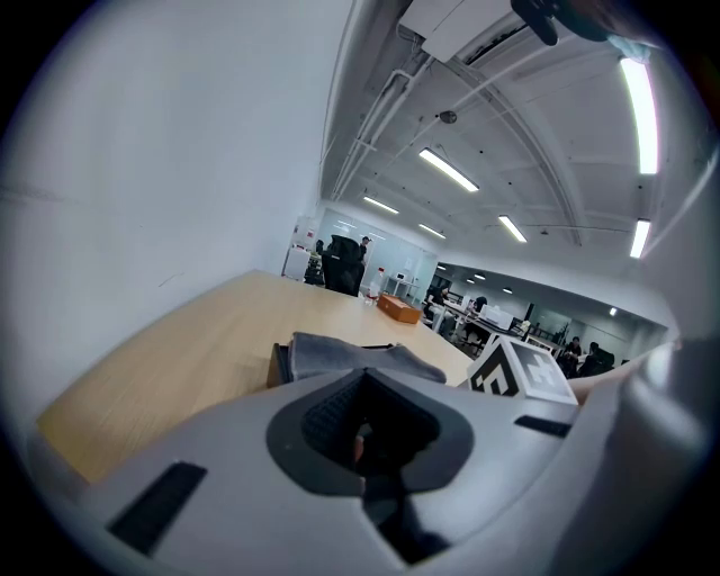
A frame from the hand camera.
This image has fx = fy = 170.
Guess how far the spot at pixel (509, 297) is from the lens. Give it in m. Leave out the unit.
3.90
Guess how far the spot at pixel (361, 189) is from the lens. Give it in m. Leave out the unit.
4.47
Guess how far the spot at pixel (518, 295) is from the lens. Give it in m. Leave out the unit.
3.72
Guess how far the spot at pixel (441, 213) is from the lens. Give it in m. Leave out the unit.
4.78
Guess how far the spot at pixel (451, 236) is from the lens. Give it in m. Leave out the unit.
4.97
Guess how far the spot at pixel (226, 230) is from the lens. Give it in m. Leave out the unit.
0.48
